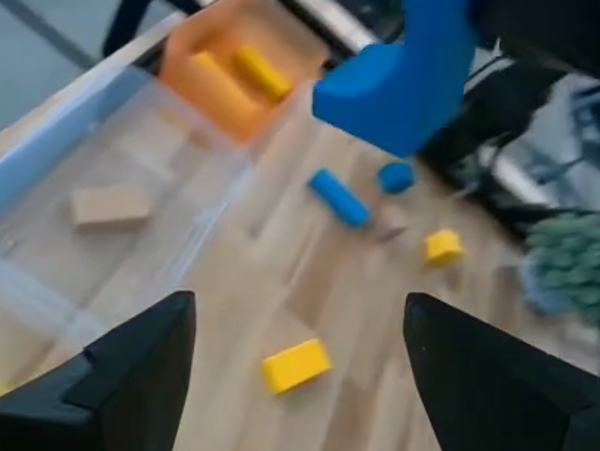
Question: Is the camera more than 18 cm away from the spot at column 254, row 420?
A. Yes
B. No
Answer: A. Yes

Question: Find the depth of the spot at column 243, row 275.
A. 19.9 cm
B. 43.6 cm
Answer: B. 43.6 cm

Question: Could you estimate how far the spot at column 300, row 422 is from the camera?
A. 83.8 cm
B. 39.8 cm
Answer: B. 39.8 cm

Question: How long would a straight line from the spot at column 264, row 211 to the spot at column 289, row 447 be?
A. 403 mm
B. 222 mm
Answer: B. 222 mm

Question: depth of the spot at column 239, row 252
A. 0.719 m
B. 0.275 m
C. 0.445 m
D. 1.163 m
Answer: C. 0.445 m

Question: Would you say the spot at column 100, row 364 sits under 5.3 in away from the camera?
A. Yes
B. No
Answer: A. Yes

